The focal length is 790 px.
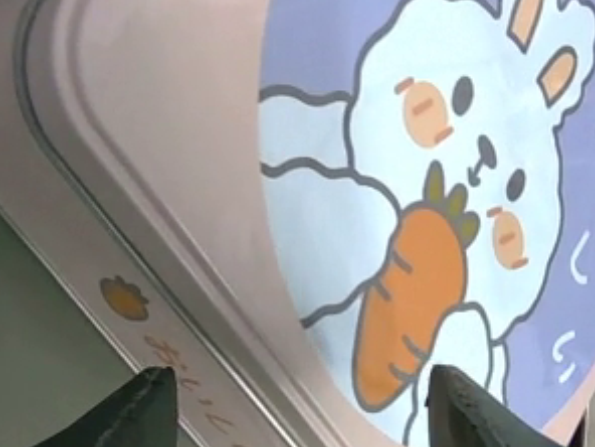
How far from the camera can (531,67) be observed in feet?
0.639

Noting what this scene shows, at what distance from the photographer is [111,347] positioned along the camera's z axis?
194 mm

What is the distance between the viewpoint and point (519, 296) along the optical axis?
19.8 centimetres

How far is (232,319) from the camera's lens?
13.7 centimetres

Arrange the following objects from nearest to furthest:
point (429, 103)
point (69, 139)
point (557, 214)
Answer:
point (69, 139) < point (429, 103) < point (557, 214)

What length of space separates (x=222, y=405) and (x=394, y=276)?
0.045 m

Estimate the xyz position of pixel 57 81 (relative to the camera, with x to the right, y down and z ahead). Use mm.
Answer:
(-34, -20, 112)

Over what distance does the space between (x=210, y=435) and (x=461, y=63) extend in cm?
10.5

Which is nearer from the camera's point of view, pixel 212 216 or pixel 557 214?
pixel 212 216

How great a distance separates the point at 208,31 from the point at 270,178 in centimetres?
2.7

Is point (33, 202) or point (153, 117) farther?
point (33, 202)

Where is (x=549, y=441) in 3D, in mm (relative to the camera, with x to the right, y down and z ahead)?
(33, 29, 101)

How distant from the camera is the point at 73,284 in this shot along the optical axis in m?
0.171

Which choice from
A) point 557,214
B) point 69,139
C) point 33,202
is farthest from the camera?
point 557,214

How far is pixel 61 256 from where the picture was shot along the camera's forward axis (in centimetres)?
16.1

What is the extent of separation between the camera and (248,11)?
133mm

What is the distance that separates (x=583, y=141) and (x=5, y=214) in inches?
5.89

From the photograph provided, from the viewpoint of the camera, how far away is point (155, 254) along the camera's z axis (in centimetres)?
13.1

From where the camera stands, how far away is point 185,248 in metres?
0.129

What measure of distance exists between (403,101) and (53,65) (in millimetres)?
75

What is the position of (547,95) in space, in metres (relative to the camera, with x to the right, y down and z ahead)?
(0.063, -0.032, 0.201)

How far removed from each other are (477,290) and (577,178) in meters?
0.052

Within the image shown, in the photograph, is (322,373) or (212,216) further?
(322,373)
